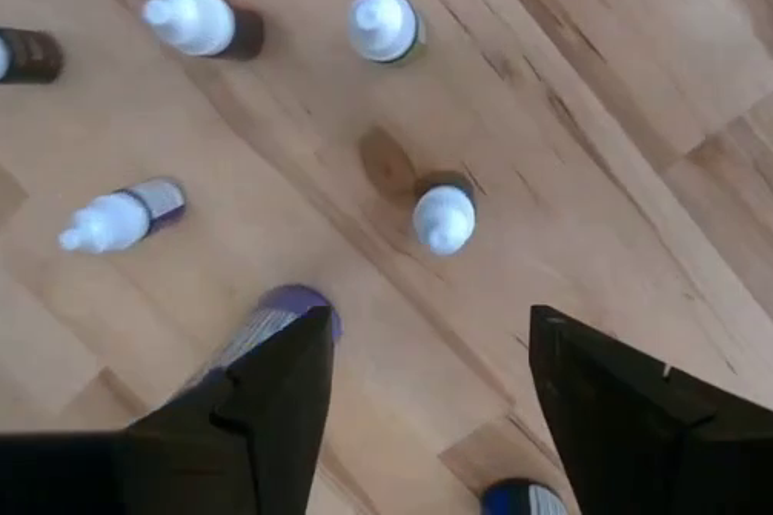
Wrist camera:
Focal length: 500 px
From the hand's current position, the tiny white-capped bottle at <123, 215> is to the left.
Along where the gripper points, the separation between its tips and the tiny white-capped bottle at <123, 215> is 5.3 cm.
